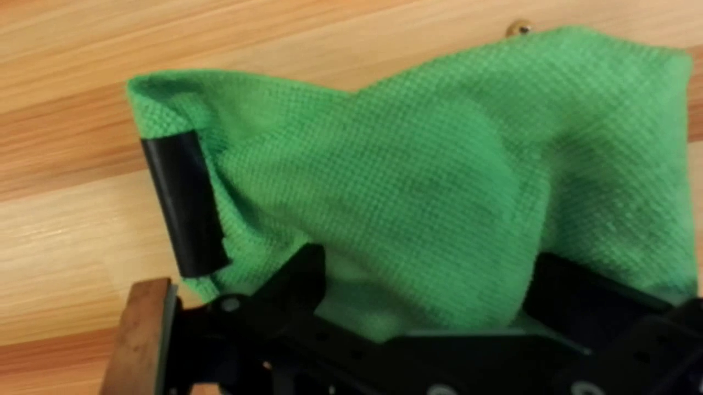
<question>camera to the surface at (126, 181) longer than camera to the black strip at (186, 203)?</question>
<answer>yes</answer>
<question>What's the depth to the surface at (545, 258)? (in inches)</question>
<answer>about 5.6 inches</answer>
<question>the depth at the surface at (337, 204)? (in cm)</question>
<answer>about 13.6 centimetres</answer>
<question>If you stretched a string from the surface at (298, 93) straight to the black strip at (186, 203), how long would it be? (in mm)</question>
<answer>about 55 millimetres</answer>
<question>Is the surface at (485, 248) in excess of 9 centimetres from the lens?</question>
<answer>yes</answer>
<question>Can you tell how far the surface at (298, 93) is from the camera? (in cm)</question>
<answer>about 13.5 centimetres</answer>
